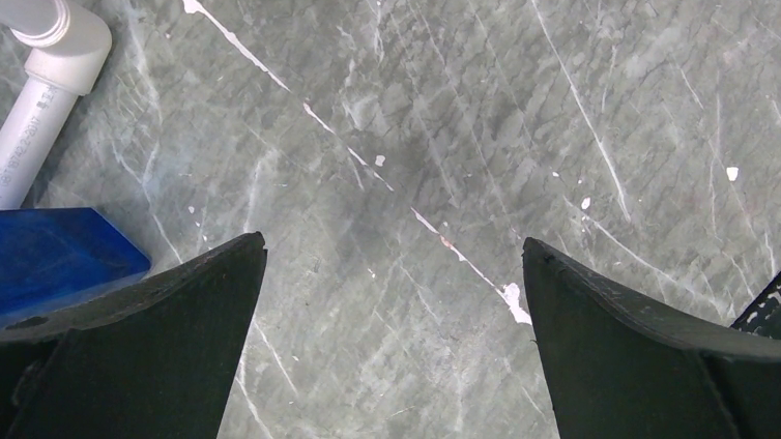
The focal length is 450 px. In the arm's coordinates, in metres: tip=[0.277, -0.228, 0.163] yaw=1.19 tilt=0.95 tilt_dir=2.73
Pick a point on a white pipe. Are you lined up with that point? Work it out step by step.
White pipe: pixel (36, 98)
Where the gripper would land, going straight down: (393, 234)
Offset right in the picture ≈ -0.212 m
Offset up in the picture ≈ 0.079 m
Picture right, in the arm's axes = (cos(yaw), sin(yaw)) = (cos(1.19), sin(1.19)) = (0.372, 0.928)
Picture up, in the arm's axes = (-sin(yaw), cos(yaw)) = (-0.928, 0.372)
Move = offset right × picture right + offset up × picture up = -0.212 × (0.372, 0.928) + 0.079 × (-0.928, 0.372) = (-0.152, -0.167) m
New position = tip + move = (0.277, -0.228) + (-0.152, -0.167) = (0.125, -0.395) m
Length of the move = √((-0.152)² + (-0.167)²) = 0.226 m
Lined up (within 0.02 m)? 0.226 ≥ 0.02, so no
